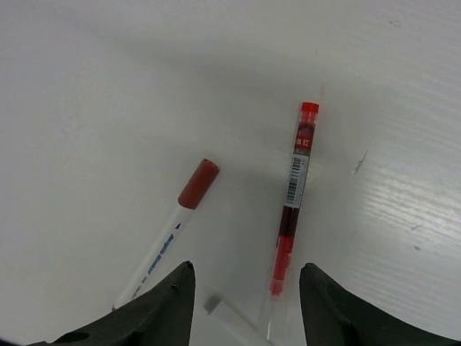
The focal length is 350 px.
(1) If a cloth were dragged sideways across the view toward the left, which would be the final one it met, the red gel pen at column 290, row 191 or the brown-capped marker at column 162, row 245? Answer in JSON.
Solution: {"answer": "the brown-capped marker"}
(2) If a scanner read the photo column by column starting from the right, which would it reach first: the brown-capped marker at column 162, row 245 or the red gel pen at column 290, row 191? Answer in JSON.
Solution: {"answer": "the red gel pen"}
